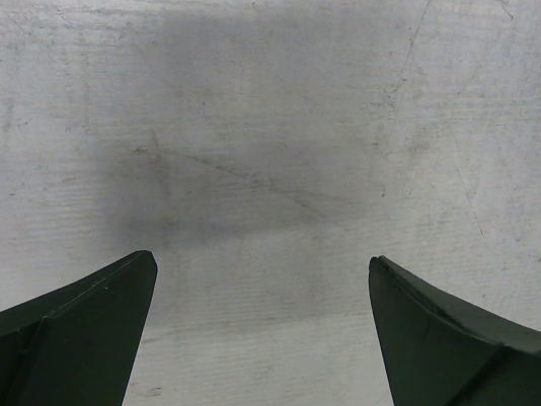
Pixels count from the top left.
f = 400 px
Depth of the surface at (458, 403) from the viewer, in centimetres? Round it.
8
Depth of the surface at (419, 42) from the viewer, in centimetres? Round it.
17
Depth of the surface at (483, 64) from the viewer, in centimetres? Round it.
18
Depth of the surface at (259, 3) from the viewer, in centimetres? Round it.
15
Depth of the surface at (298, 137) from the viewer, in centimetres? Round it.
18
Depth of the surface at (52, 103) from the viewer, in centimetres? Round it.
15
